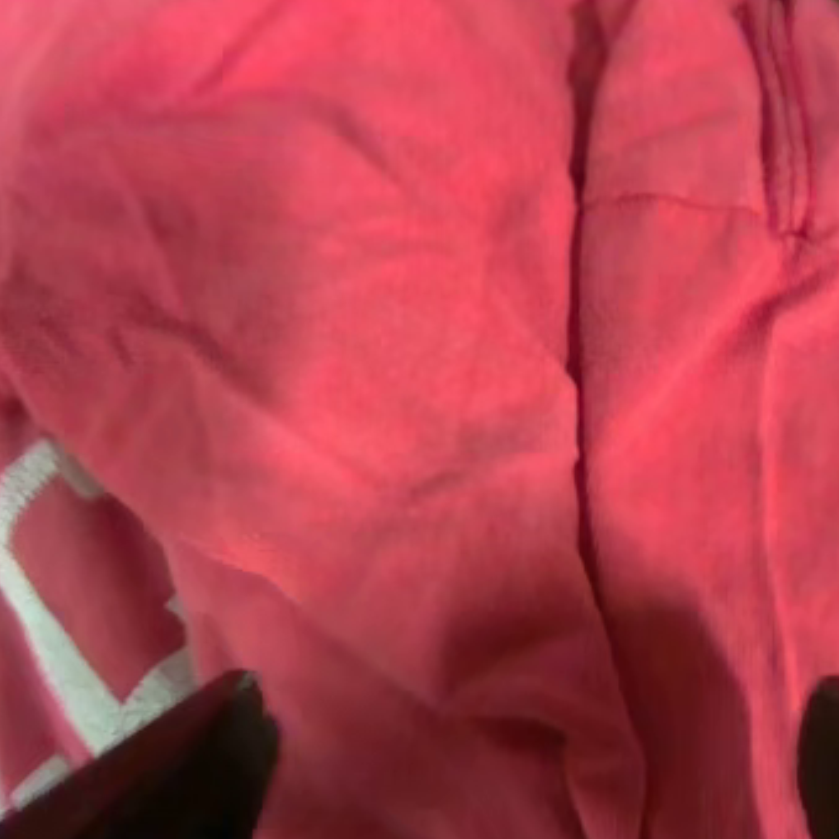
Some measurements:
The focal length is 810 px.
- Please report the distance between the fingertips and the red fabric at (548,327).
- Around 6.0 centimeters
